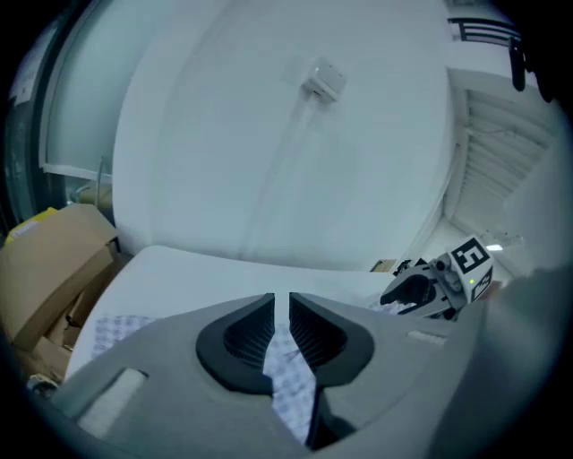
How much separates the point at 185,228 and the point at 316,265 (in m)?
0.51

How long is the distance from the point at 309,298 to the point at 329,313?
0.03 metres

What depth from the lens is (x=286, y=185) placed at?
0.34 m

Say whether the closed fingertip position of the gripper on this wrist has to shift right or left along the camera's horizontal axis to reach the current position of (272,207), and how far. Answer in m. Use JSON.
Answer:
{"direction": "left", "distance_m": 0.037}

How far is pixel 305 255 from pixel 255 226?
0.24m

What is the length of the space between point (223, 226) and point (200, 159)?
0.17m

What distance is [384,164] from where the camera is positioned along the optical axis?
0.43 meters

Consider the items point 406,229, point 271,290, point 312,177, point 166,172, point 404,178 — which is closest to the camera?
point 166,172

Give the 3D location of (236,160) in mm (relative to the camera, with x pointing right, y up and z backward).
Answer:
(-98, 140, -259)

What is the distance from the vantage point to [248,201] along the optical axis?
31.8 centimetres

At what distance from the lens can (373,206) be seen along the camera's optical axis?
536mm

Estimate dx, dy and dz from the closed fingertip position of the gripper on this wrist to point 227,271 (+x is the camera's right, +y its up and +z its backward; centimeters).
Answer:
(-14.1, -5.1, -19.1)

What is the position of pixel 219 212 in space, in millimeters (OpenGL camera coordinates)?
(-151, 37, -302)

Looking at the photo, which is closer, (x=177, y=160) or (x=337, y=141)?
(x=177, y=160)

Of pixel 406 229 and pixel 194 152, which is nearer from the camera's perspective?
pixel 194 152

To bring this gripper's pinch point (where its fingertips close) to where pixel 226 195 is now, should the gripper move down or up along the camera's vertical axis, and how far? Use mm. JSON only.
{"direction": "up", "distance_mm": 125}

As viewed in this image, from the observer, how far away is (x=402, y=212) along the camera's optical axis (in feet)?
2.33

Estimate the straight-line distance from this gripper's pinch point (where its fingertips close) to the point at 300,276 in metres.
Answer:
0.30

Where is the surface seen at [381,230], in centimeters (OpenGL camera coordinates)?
(57.4, -1.9, -69.0)

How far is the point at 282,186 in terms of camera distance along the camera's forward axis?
333mm

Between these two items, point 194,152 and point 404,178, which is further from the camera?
point 404,178

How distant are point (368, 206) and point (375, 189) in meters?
0.08

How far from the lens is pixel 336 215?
0.47 m

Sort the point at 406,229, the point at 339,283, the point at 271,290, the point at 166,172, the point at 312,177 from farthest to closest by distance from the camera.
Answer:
the point at 406,229, the point at 339,283, the point at 312,177, the point at 271,290, the point at 166,172

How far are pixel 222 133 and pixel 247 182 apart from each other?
4.57 inches

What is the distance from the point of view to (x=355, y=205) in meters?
0.48

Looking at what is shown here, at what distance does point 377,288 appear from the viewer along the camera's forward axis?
0.49 meters
